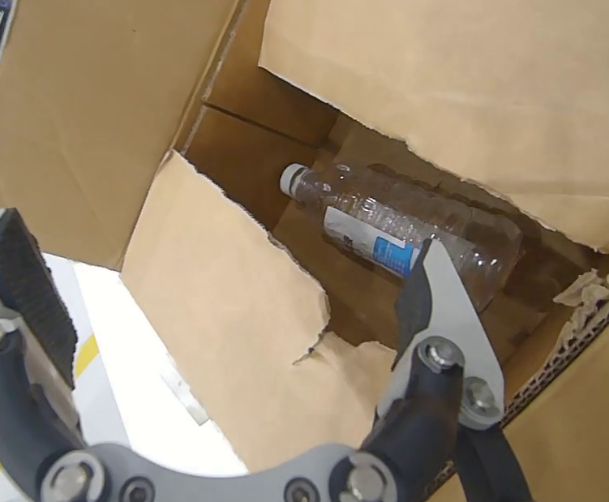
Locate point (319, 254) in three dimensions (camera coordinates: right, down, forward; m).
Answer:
(0.013, 0.003, 0.376)

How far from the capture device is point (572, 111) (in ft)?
0.527

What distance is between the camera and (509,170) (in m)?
0.182

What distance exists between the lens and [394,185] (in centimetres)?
31.2

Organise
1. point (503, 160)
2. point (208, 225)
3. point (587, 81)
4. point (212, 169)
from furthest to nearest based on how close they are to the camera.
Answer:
1. point (212, 169)
2. point (208, 225)
3. point (503, 160)
4. point (587, 81)

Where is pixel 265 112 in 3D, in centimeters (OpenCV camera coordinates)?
(-3.1, -11.3, 31.0)

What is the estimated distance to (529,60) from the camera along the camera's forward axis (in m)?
0.166

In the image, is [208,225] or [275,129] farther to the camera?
[275,129]

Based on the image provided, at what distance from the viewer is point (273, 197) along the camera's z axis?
0.374m

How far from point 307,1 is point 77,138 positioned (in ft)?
0.586

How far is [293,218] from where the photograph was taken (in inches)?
15.36

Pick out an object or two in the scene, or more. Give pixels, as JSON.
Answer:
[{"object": "bottle", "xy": [409, 233]}]

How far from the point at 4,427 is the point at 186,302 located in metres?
0.195

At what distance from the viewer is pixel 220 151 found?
1.005 feet

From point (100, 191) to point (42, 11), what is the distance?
126mm

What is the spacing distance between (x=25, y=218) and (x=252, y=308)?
7.36 inches

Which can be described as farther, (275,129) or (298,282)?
(275,129)

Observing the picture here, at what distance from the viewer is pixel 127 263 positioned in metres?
0.302
